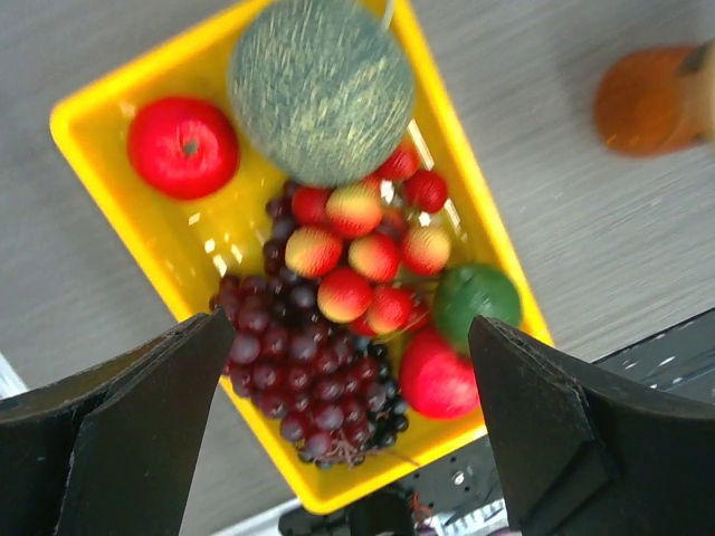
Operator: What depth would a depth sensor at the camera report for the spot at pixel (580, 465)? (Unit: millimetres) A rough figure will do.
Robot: roughly 80 mm
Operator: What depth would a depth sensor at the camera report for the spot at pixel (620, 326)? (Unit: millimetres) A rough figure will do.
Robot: roughly 425 mm
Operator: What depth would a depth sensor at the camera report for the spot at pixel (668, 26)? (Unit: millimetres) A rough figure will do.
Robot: roughly 360 mm
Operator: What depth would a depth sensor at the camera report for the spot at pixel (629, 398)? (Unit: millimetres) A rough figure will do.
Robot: roughly 77 mm
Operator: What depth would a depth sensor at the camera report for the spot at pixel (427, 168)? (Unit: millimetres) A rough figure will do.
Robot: roughly 357 mm
